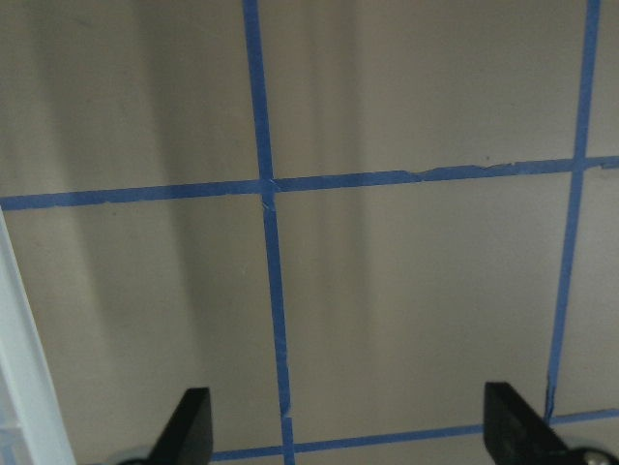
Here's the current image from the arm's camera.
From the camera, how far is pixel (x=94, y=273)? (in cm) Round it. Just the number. 34
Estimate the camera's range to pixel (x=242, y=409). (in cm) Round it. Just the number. 39
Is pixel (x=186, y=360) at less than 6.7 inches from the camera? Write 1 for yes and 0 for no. 0
